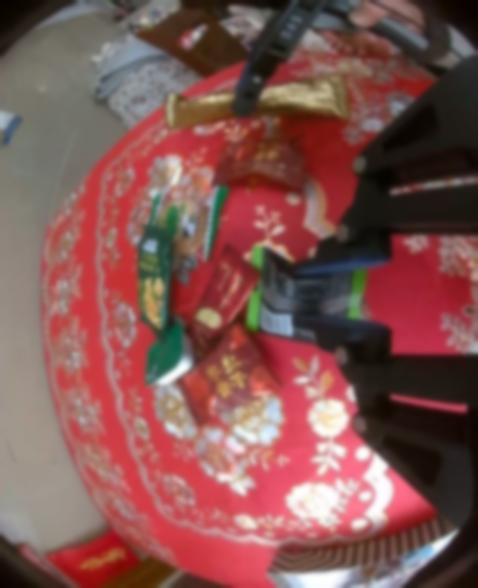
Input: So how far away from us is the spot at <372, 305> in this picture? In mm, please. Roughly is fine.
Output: 132
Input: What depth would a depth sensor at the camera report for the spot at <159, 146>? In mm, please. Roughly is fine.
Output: 238
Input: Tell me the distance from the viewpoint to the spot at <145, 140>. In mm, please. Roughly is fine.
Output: 256
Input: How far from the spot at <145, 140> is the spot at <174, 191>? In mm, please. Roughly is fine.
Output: 151
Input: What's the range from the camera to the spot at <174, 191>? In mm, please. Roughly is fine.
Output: 212
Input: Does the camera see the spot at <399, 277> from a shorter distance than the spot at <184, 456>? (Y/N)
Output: Y
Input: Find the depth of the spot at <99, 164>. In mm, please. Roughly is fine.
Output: 316
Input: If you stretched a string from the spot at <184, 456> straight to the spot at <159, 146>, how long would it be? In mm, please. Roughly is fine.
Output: 368
